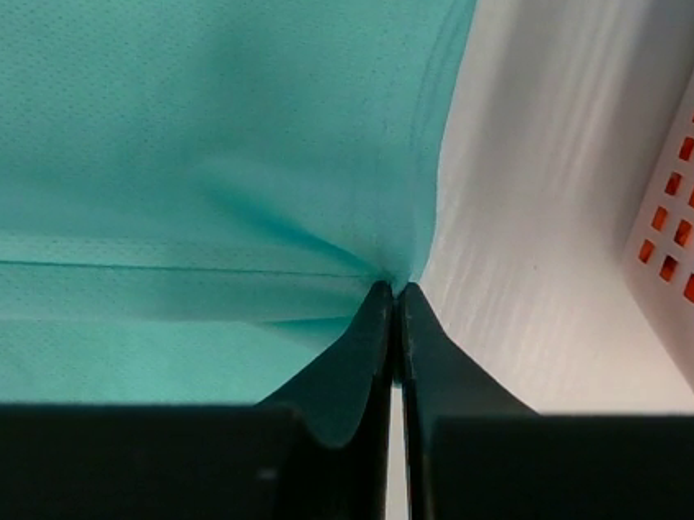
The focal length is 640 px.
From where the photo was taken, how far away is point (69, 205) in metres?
0.16

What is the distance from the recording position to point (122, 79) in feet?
0.51

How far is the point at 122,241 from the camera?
0.17 metres

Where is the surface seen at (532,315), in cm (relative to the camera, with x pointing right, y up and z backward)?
(6.0, -1.8, -20.3)

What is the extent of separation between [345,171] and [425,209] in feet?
0.09

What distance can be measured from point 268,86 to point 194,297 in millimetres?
58

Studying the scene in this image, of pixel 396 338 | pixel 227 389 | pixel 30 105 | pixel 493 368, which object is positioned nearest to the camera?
pixel 396 338

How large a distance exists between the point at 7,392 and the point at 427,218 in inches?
4.75

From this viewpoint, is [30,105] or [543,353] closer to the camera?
[30,105]

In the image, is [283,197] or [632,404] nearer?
[283,197]

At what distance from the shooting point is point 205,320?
176 millimetres

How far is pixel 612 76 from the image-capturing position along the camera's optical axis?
177 mm

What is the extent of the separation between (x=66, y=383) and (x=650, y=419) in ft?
0.57

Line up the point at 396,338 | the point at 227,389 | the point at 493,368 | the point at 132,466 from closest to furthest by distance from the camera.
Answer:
1. the point at 132,466
2. the point at 396,338
3. the point at 227,389
4. the point at 493,368

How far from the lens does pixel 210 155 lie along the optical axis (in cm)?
16.5

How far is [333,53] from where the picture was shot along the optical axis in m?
0.16

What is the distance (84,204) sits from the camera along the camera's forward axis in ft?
0.54

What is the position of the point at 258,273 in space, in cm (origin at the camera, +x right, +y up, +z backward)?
(-2.3, -0.3, -17.4)

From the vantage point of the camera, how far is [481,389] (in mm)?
85

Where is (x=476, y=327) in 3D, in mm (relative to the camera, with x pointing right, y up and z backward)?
(41, -21, -201)

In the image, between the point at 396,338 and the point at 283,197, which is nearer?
the point at 396,338

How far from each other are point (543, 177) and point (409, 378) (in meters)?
0.12
